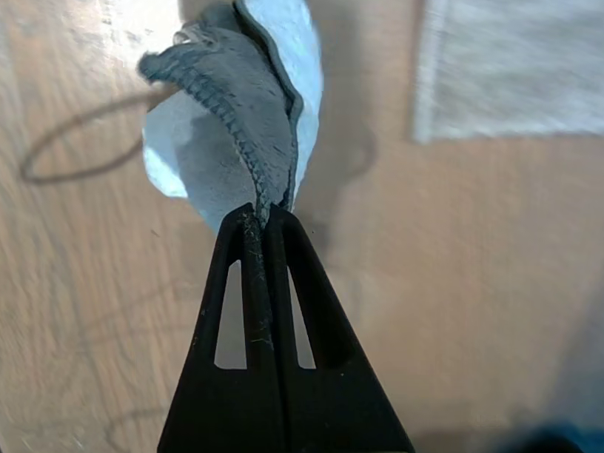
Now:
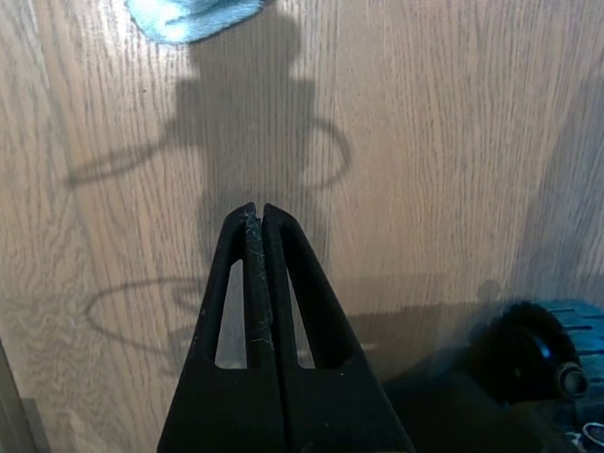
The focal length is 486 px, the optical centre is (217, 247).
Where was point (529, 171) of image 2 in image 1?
[570, 306]
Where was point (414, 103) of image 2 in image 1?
[449, 244]
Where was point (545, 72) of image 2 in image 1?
[594, 213]
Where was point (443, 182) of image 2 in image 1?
[476, 317]
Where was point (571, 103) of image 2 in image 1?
out of view
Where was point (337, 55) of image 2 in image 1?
[368, 199]
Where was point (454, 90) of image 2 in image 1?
[493, 231]
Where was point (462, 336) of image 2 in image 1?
out of view
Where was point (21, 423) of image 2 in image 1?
out of view
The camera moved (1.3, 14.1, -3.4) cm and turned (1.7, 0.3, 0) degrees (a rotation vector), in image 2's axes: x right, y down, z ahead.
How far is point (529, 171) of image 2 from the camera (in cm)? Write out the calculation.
Match in image 1: (570, 306)
Lens distortion: small
Without the rotation = (570, 306) rotated by (-1.7, -0.3, 0) degrees = (568, 320)
Shift in y = 320 - 171 = 149 px
Pixels from centre = 320 - 247 = 73 px
Depth = (focal length · move down - pixels from centre · move ahead) / shift = (486 · 14.1 - 73 · (-3.4)) / 149 = (6852.6 - (-248.2)) / 149 = 7100.8 / 149 = 47.7 cm
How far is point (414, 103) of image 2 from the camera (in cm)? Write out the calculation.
Match in image 1: (449, 244)
Lens distortion: small
Without the rotation = (449, 244) rotated by (-1.7, -0.3, 0) degrees = (446, 258)
Shift in y = 258 - 103 = 155 px
Pixels from centre = 258 - 247 = 11 px
Depth = (focal length · move down - pixels from centre · move ahead) / shift = (486 · 14.1 - 11 · (-3.4)) / 155 = (6852.6 - (-37.4)) / 155 = 6890 / 155 = 44.5 cm
